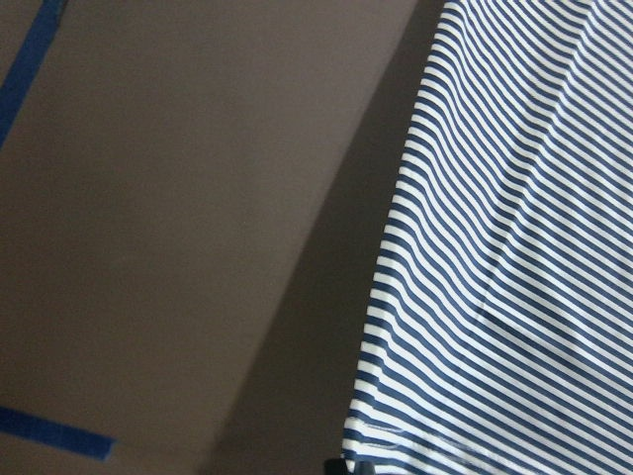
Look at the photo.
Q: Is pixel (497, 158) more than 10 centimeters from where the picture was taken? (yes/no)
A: yes
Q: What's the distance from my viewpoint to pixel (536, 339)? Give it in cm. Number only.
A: 22.5
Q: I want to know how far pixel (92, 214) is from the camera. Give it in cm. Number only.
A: 19.7
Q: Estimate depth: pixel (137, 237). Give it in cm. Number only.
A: 20.0
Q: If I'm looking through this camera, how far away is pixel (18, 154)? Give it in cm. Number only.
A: 19.2
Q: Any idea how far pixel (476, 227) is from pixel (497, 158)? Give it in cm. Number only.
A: 3.9
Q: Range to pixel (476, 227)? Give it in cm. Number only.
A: 22.0
